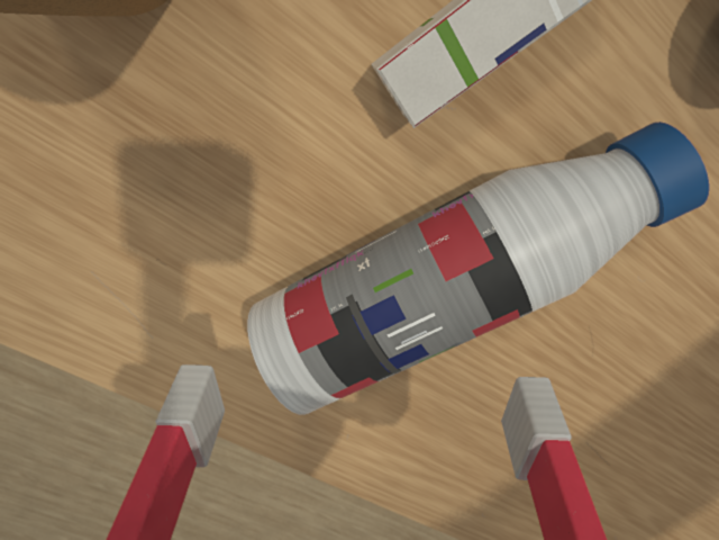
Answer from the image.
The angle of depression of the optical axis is 62°.
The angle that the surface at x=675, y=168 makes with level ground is 28°.
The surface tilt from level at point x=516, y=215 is 51°.
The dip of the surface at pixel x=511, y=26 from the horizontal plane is 0°.
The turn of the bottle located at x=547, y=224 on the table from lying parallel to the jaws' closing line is 30°.
